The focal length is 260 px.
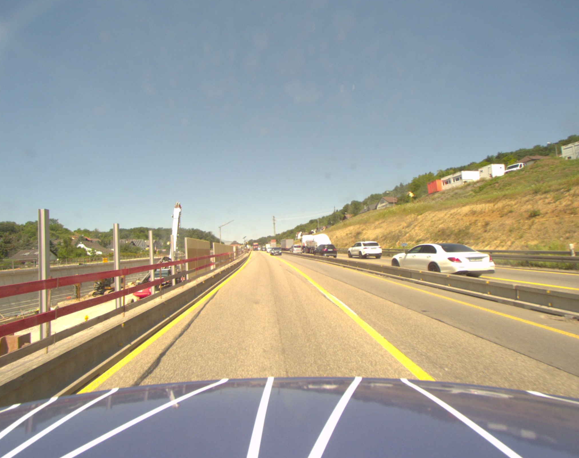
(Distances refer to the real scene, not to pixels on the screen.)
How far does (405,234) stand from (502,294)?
32.3 metres

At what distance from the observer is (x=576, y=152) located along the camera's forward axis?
4311 centimetres

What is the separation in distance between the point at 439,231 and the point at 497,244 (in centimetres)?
928

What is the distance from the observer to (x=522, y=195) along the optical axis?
26.4 m

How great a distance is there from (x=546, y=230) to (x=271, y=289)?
68.5ft

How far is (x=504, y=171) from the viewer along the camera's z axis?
53399 mm

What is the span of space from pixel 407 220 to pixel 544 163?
775 inches

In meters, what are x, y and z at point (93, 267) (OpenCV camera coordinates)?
(-35.19, 6.98, 43.26)

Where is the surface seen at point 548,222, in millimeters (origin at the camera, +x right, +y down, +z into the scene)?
(18426, -337, 20116)

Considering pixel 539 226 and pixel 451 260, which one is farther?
pixel 539 226

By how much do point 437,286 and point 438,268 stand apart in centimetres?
233

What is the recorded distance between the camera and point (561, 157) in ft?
145

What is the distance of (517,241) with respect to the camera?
66.9 feet

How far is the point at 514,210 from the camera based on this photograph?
24821mm

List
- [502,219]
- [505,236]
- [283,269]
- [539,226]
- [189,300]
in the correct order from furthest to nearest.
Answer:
1. [502,219]
2. [505,236]
3. [539,226]
4. [283,269]
5. [189,300]

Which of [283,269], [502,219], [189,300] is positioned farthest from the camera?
[502,219]

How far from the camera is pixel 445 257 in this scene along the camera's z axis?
417 inches

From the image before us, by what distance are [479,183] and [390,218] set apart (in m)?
14.9

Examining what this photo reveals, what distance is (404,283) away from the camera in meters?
10.4

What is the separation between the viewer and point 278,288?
9827 millimetres

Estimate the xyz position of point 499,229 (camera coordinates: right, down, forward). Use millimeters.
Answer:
(17642, 142, 23473)

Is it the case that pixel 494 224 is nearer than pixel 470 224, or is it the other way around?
pixel 494 224

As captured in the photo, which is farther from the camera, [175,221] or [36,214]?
[175,221]
